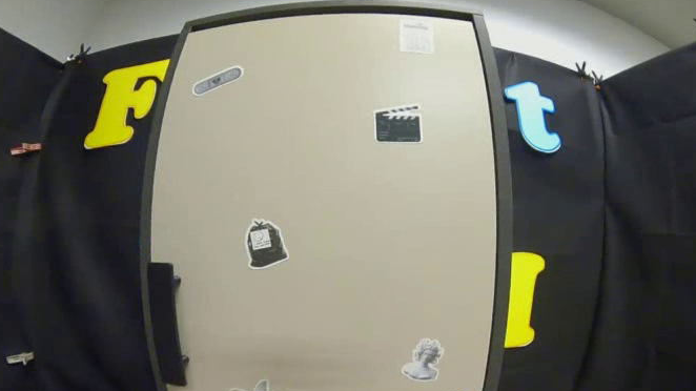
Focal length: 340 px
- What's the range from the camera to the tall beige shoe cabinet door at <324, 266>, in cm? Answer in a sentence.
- The tall beige shoe cabinet door at <324, 266> appears at a camera distance of 31.0 cm.
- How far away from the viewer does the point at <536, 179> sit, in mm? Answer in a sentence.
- From the viewpoint of this photo, the point at <536, 179> is 862 mm away.
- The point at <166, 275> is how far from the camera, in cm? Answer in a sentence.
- The distance from the camera to the point at <166, 275> is 30.1 cm.
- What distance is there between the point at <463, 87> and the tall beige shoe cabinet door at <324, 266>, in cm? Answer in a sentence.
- distance from the point at <463, 87> to the tall beige shoe cabinet door at <324, 266> is roughly 25.6 cm
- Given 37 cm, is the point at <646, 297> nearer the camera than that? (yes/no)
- no
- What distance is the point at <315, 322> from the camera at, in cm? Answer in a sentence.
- Relative to the camera, the point at <315, 322> sits at a depth of 30.0 cm.
